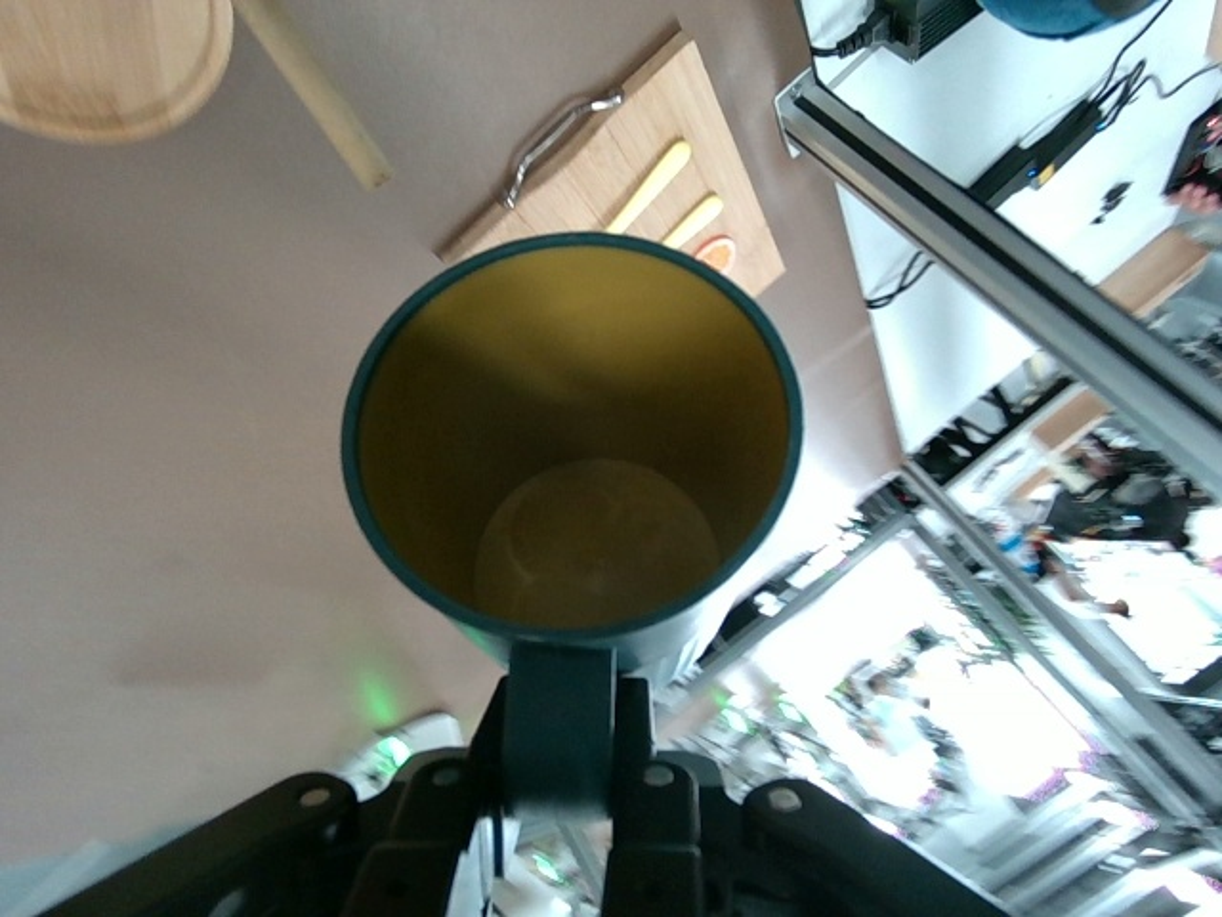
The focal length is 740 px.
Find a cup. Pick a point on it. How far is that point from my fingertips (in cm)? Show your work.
Where the fingertips would meet: at (570, 746), depth: about 16.4 cm
Cup: at (573, 440), depth: about 21.0 cm
Forward = object depth - fingertip depth = 21.0 - 16.4 = 4.6 cm
Right of the fingertips: about -0.2 cm
Down from the fingertips: about -7.0 cm
Distance = sqrt(forward^2 + right^2 + down^2) = sqrt(4.6^2 + (-0.2)^2 + (-7.0)^2) = 8.4 cm
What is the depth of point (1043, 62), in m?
0.817
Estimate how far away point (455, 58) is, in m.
0.452
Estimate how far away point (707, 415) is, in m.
0.175
